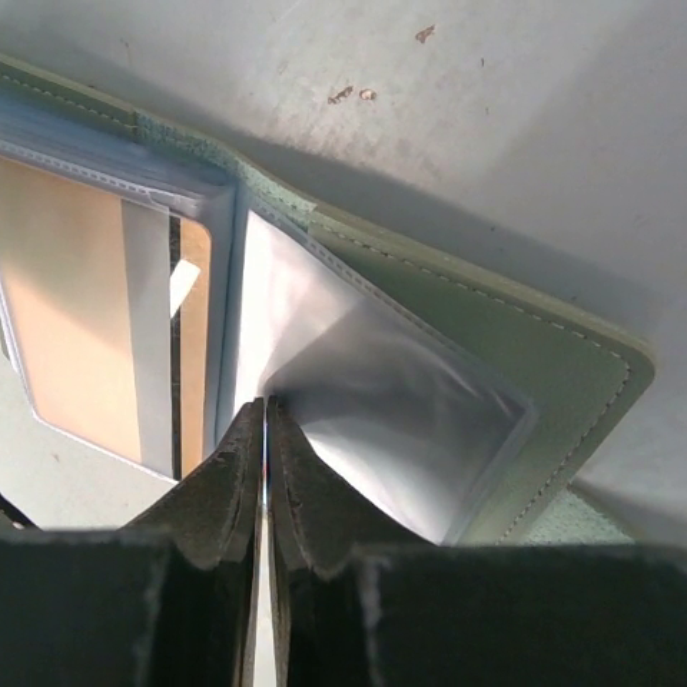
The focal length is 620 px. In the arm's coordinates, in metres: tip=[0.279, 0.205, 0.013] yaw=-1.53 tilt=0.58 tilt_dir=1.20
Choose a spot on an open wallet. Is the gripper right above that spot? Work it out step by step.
Open wallet: pixel (518, 344)
Where the gripper would land: (276, 400)
Offset right in the picture ~ 0.050 m
Offset up in the picture ~ 0.041 m
Picture right, in the arm's axes = (cos(yaw), sin(yaw)) = (cos(-1.53), sin(-1.53)) = (0.041, -0.999)
Picture up, in the arm's axes = (-sin(yaw), cos(yaw)) = (0.999, 0.041)
Move = offset right * picture right + offset up * picture up = 0.050 * (0.041, -0.999) + 0.041 * (0.999, 0.041) = (0.043, -0.048) m
Target = tip + move = (0.279, 0.205) + (0.043, -0.048) = (0.322, 0.157) m
Distance to move = sqrt(0.043**2 + (-0.048)**2) = 0.064 m
Lined up (within 0.02 m)? 0.064 >= 0.02, so no
